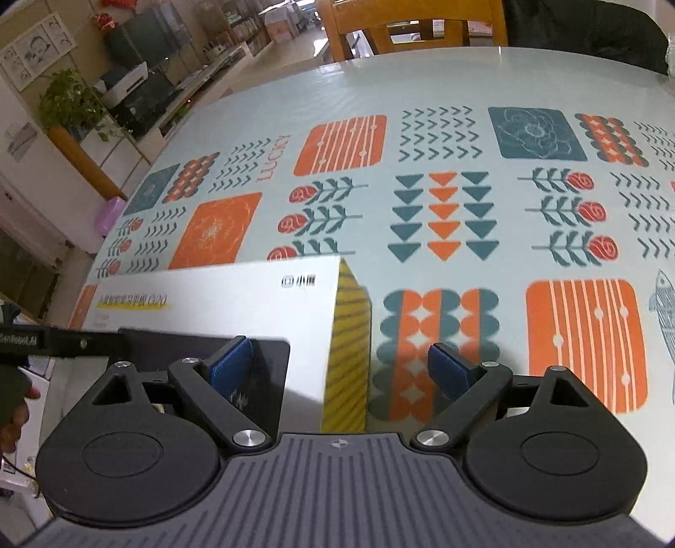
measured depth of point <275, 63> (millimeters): 1814
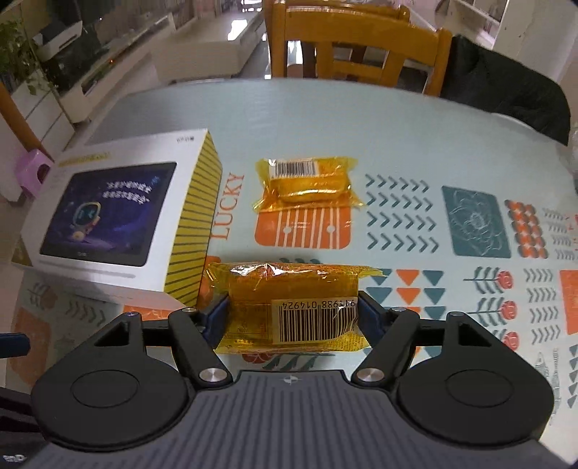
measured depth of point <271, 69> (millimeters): 545
